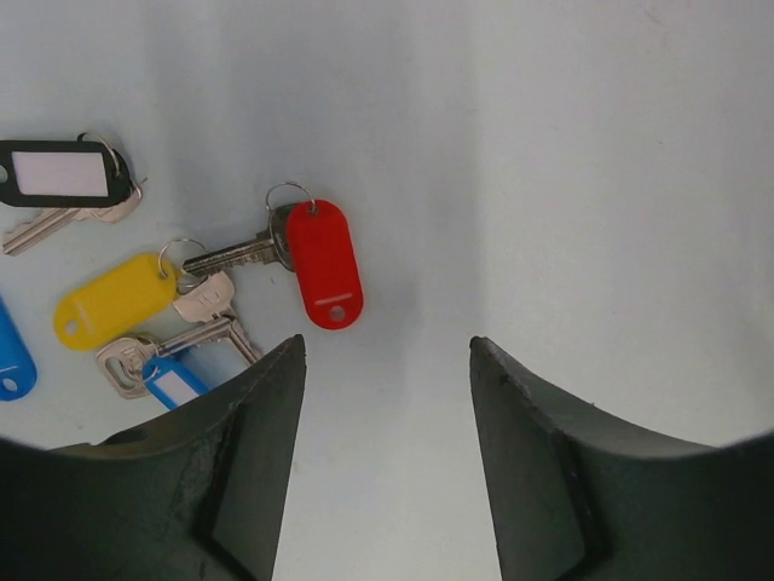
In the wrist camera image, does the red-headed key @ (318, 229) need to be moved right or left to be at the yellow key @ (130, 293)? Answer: Left.
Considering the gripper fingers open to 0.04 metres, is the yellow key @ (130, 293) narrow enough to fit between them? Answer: Yes.
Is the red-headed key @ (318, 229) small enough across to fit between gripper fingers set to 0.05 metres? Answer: Yes.
